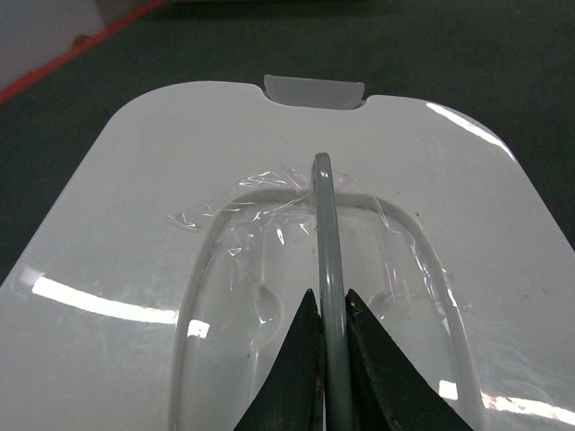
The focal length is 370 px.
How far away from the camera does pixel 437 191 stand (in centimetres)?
17.5

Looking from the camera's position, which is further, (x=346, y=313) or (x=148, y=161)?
(x=148, y=161)

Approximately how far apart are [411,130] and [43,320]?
0.191 meters

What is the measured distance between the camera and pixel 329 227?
0.102 meters

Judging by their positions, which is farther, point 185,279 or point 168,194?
point 168,194

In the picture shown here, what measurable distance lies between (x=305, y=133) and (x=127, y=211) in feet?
0.321

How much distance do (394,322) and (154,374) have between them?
3.22 inches

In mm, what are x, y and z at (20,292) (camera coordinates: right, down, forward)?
(-96, 28, 136)

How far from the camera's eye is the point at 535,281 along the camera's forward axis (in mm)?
143

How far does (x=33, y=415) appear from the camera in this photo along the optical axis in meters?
0.111

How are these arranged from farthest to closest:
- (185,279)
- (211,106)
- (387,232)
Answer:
(211,106) → (387,232) → (185,279)

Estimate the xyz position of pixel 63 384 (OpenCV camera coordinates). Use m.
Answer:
(-0.068, 0.051, 0.114)

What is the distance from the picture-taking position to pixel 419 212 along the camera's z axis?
16.6 centimetres

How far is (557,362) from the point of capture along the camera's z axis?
121mm

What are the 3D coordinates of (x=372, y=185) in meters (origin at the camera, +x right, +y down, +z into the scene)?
(0.040, -0.014, 0.178)

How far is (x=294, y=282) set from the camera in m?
0.142

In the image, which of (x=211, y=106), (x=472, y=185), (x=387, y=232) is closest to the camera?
(x=387, y=232)

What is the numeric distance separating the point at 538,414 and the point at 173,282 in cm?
12.7

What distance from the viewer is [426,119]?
215 mm

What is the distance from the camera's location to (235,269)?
0.144 metres

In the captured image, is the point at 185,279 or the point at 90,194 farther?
the point at 90,194

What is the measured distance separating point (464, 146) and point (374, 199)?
0.069 metres

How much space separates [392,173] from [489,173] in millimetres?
50
